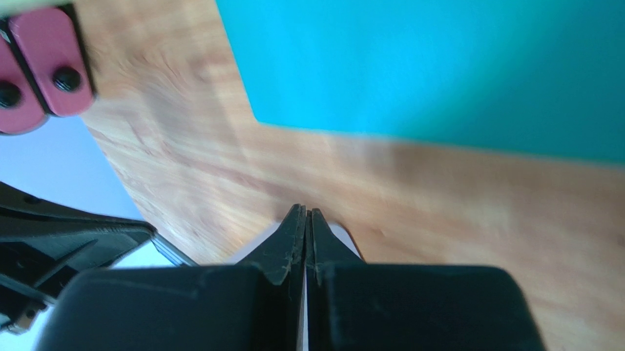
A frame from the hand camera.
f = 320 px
How much greater is the camera distance to pixel (198, 178) than to pixel (155, 28), in centimeters? Reply in plain English. 10.9cm farther.
How much greater is the camera distance to pixel (50, 190) than to pixel (185, 161), in centimeters? Reply in plain English. 34.6cm farther.
How much greater is the camera distance to pixel (253, 234) than to pixel (483, 155), in centimeters? Reply in plain English. 20.3cm farther.
Camera-to-pixel (134, 80) range, in centimeters? Reply in plain English. 31.9cm from the camera.
Estimate the real-world distance between pixel (198, 178) and pixel (185, 161). Measure in centimeters. Reply in plain English. Around 2.3cm.
how far is pixel (134, 80) from pixel (483, 155) in real life
Measure in centimeters. Reply in plain English. ~32.9cm
